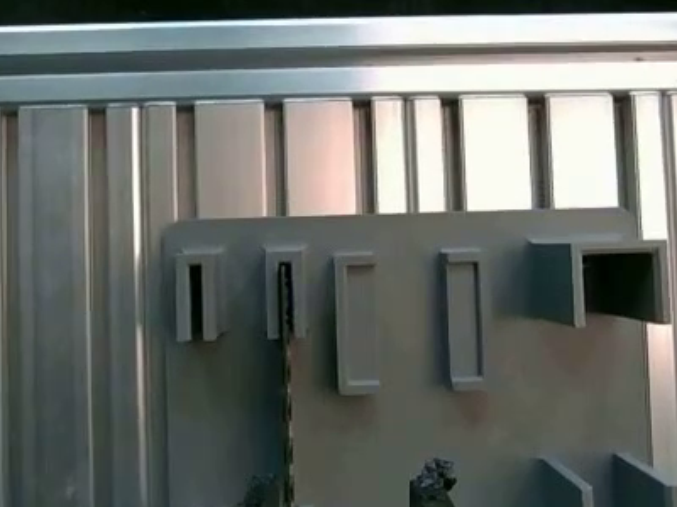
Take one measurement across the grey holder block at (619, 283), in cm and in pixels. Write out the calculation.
Actual size: about 5.3 cm
Edge pixels: (532, 283), (669, 283)
Apparent size = 669 - 532 = 137 px
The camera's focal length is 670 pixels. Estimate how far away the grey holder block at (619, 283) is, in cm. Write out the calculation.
Distance from the camera = focal length * actual size / apparent size = 670 * 5.3 / 137 = 25.9 cm
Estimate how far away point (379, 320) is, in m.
0.290
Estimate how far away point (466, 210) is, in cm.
29.7
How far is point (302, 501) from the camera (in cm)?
28.6
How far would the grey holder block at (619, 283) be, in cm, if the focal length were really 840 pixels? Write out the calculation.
Distance from the camera = focal length * actual size / apparent size = 840 * 5.3 / 137 = 32.5 cm
